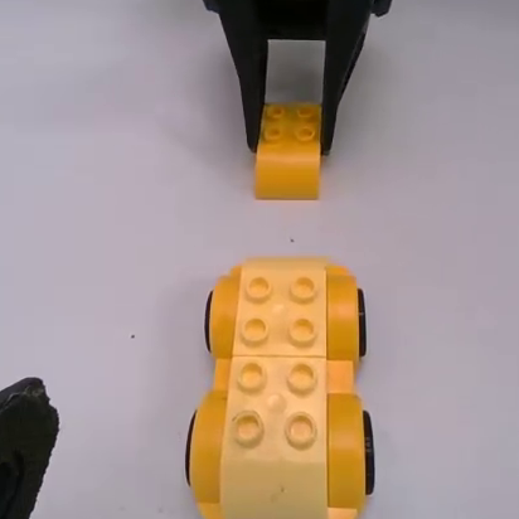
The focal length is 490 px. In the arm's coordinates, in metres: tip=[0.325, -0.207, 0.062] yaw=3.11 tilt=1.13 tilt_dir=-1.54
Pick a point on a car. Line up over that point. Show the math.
Car: at (279, 391)
Where the gripper would land: (317, 476)
Offset right in the picture ≈ -0.011 m
Offset up in the picture ≈ 0.025 m
Picture right, in the arm's axes = (cos(yaw), sin(yaw)) = (cos(3.11), sin(3.11)) = (-1.000, 0.032)
Picture up, in the arm's axes = (-sin(yaw), cos(yaw)) = (-0.032, -1.000)
Move = offset right × picture right + offset up × picture up = -0.011 × (-1.000, 0.032) + 0.025 × (-0.032, -1.000) = (0.010, -0.025) m
Target = tip + move = (0.325, -0.207) + (0.010, -0.025) = (0.335, -0.232) m
Length of the move = √(0.010² + (-0.025)²) = 0.027 m
Already lined up (within 0.02 m)? 0.027 ≥ 0.02, so no
